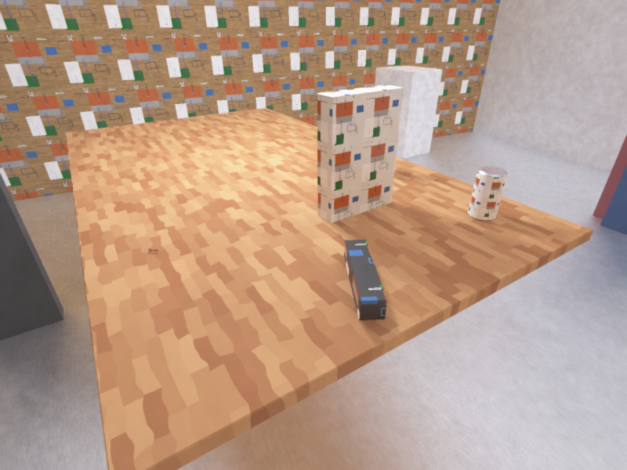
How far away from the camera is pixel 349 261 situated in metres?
0.681

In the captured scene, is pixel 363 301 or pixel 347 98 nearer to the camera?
pixel 363 301

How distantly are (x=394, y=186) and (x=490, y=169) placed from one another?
11.39 inches

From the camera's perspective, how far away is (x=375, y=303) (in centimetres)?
58.5

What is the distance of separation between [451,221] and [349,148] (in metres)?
0.316

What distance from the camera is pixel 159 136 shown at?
1622 mm

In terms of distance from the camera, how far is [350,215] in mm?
925

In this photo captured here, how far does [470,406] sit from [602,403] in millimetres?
450

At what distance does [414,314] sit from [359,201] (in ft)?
1.257

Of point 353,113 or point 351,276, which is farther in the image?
point 353,113

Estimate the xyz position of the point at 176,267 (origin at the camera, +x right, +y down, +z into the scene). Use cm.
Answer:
(-27.9, 6.6, 74.0)

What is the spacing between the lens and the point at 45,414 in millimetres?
1213

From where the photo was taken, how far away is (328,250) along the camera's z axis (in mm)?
791

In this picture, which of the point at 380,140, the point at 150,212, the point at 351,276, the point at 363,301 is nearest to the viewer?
the point at 363,301

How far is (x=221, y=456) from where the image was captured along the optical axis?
109.1 cm

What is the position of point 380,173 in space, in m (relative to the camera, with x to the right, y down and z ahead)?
(0.171, -0.157, 0.924)

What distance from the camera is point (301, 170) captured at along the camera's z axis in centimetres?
122.9

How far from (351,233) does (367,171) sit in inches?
6.42

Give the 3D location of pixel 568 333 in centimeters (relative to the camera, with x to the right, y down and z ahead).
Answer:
(106.3, 41.0, 151.0)

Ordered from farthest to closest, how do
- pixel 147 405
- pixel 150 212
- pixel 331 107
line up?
pixel 150 212, pixel 331 107, pixel 147 405

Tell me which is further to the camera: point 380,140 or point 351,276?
point 380,140

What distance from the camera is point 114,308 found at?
0.635 m

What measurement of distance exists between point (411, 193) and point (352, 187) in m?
0.252
